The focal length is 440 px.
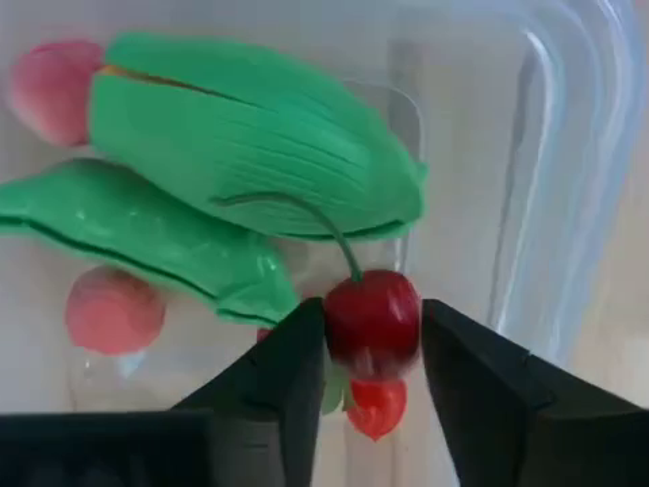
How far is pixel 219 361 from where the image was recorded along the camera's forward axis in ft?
0.64

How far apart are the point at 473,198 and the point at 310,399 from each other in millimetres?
107

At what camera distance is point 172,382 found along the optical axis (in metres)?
0.20

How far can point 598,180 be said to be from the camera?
15.1 centimetres

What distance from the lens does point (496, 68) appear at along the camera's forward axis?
0.14 m

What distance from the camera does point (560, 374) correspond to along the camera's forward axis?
67mm

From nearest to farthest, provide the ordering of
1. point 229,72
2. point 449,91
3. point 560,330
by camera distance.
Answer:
point 229,72, point 449,91, point 560,330

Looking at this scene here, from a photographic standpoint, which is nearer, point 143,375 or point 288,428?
point 288,428

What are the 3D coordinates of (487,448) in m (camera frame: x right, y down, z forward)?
(0.027, 0.034, 0.071)

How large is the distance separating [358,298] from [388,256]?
0.07m

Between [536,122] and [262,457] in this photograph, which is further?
[536,122]

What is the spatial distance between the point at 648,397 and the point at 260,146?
202mm

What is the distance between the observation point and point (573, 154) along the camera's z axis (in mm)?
148

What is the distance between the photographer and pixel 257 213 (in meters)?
0.13

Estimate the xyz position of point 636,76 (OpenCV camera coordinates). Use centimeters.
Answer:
(10.3, -5.5, 14.0)

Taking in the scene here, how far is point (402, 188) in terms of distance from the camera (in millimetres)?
124

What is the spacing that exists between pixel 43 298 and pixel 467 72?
18.6 cm

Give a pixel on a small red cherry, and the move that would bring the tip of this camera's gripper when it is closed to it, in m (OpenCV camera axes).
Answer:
[371, 310], offset (-0.004, -0.003, -0.005)
